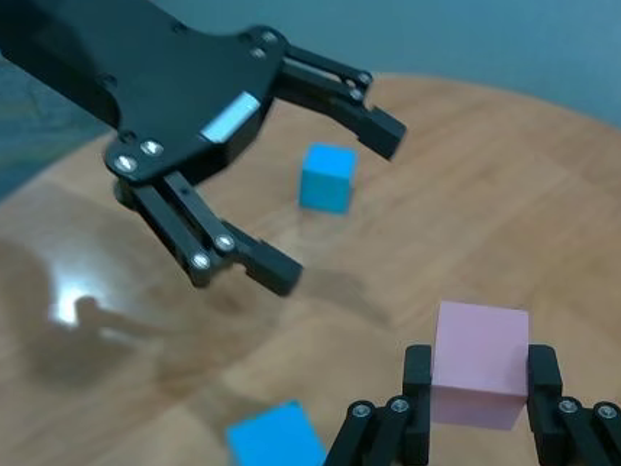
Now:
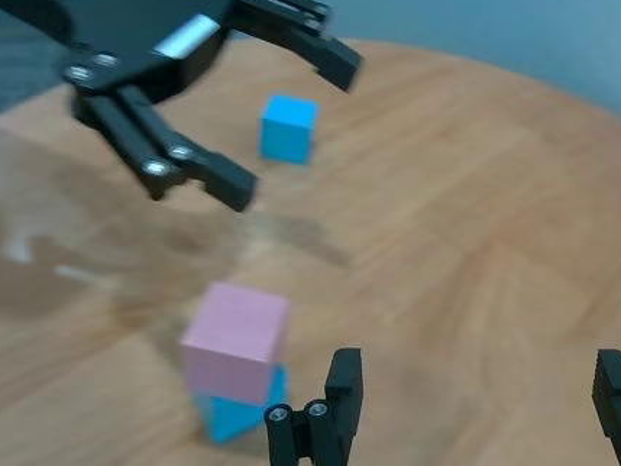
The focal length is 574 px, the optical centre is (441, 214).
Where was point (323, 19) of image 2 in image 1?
[366, 88]
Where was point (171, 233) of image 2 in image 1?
[213, 292]
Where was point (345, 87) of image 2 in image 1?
[387, 156]
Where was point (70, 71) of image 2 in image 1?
[115, 162]
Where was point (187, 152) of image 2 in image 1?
[231, 242]
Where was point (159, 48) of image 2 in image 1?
[204, 132]
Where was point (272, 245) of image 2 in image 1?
[313, 303]
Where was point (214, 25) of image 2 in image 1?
[258, 104]
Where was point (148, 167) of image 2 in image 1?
[192, 259]
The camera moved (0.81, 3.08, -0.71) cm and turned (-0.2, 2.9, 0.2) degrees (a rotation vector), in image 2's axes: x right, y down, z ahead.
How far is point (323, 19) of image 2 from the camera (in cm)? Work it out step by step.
Same point in image 1: (366, 88)
Lens distortion: small
With the camera's turn undone = (366, 88) rotated by (0.2, -2.9, -0.2) degrees = (336, 85)
Parallax in y = 85 - 19 = 66 px
Pixels from centre = 85 - 214 = -129 px
Depth = (focal length * move down - pixels from centre * move ahead) / parallax = (574 * 3.08 - (-129) * (-0.71)) / 66 = (1767.92 - 91.59) / 66 = 1676.33 / 66 = 25.4 cm
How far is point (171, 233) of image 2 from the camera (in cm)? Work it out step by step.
Same point in image 1: (213, 292)
Lens distortion: small
With the camera's turn undone = (213, 292) rotated by (0.2, -2.9, -0.2) degrees = (179, 293)
Parallax in y = 293 - 233 = 60 px
Pixels from centre = 293 - 214 = 79 px
Depth = (focal length * move down - pixels from centre * move ahead) / parallax = (574 * 3.08 - 79 * (-0.71)) / 60 = (1767.92 - (-56.09)) / 60 = 1824.01 / 60 = 30.4 cm
